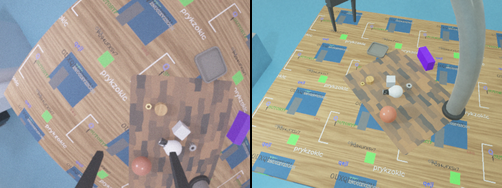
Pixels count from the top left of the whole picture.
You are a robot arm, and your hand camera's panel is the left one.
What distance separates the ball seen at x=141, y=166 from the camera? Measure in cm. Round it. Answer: 44 centimeters
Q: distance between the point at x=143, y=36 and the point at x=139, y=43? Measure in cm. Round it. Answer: 2 centimeters
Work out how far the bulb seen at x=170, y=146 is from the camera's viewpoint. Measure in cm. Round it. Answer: 43 centimeters
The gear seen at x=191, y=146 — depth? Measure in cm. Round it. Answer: 45 centimeters
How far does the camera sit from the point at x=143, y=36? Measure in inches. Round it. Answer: 16 inches
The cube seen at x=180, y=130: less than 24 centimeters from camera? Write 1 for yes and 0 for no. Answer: 0
